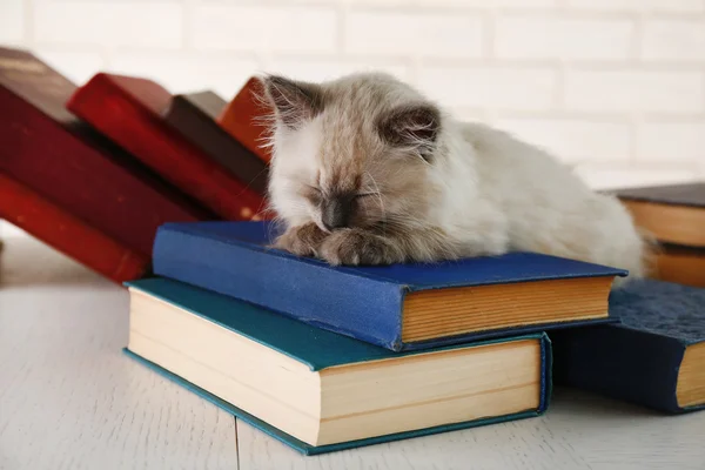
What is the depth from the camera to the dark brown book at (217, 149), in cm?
122.3
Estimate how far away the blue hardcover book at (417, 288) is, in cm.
92.0
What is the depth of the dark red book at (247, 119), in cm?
121.5
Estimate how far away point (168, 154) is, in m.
1.23
